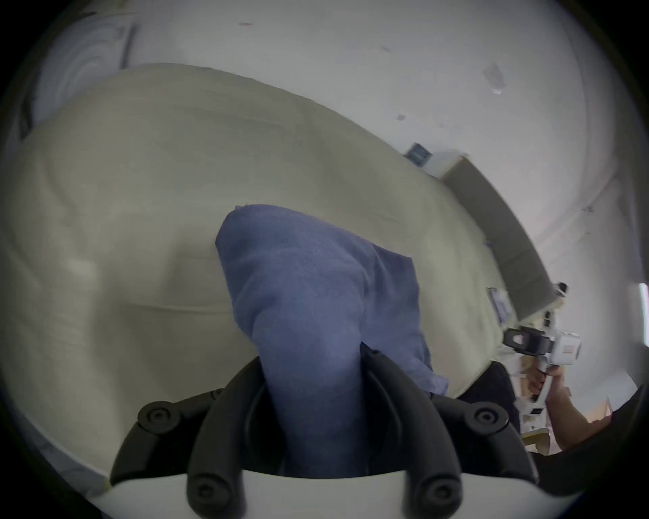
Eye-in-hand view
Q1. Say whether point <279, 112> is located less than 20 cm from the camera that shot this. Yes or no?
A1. No.

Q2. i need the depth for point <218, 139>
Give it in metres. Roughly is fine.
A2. 0.23 m.

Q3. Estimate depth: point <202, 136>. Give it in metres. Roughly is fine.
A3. 0.22 m.

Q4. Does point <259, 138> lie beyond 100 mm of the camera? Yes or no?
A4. Yes.

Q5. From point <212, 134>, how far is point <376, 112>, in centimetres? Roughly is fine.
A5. 99 cm.

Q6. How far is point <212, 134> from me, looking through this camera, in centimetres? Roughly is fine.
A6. 23 cm.

